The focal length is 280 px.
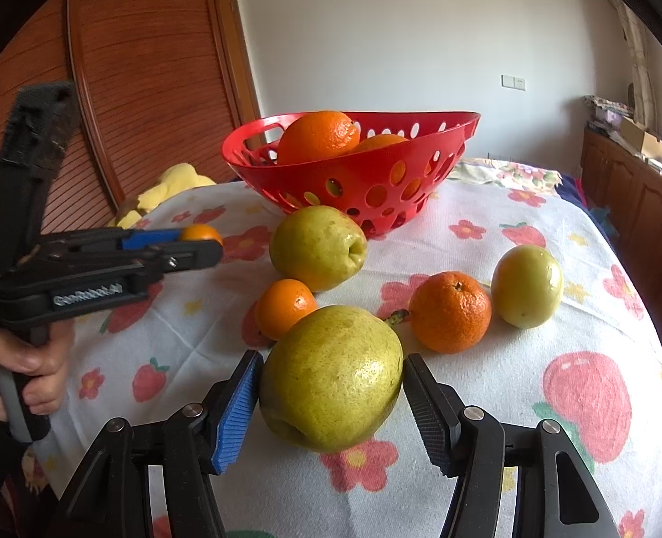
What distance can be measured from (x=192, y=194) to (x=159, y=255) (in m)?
0.372

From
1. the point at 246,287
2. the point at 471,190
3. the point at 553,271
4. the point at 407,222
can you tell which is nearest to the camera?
the point at 553,271

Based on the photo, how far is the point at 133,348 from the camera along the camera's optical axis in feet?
0.581

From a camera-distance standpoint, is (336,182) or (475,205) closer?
(336,182)

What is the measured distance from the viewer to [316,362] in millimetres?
90

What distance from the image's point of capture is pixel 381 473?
9.8 cm

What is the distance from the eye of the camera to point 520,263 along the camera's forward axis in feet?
0.433

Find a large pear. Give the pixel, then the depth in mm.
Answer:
(333,376), 87 mm

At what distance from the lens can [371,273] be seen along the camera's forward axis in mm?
207

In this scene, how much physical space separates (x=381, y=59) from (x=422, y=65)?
10.97 inches

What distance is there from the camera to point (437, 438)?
6.7 cm

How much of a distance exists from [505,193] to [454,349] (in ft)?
0.828

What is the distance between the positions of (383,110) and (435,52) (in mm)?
591

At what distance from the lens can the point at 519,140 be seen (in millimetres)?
1477

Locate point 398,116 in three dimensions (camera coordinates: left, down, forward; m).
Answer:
(-0.084, -0.191, 0.305)

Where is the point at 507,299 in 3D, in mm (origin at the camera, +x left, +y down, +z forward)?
(-99, 16, 134)

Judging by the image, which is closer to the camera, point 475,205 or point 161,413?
point 161,413

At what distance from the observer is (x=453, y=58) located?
1.315 meters
